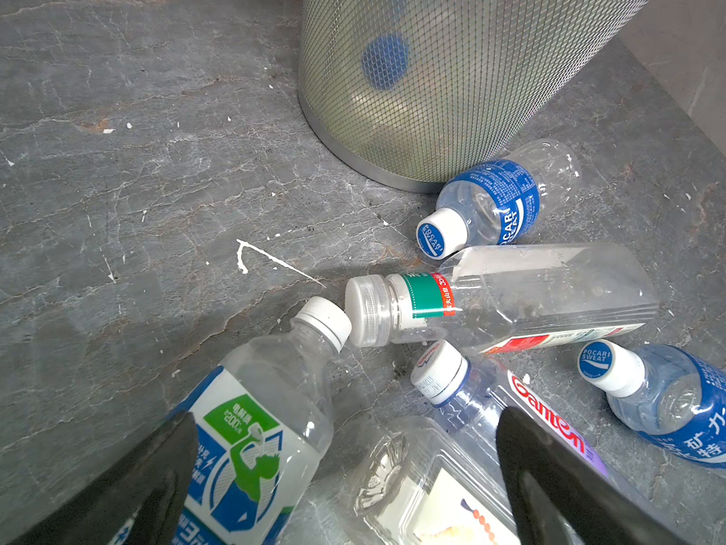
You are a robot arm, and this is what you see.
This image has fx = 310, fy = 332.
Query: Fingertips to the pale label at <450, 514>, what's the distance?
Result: 0.071 meters.
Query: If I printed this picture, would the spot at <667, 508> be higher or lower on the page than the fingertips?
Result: Lower.
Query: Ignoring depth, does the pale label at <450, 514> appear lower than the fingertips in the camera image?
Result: Yes.
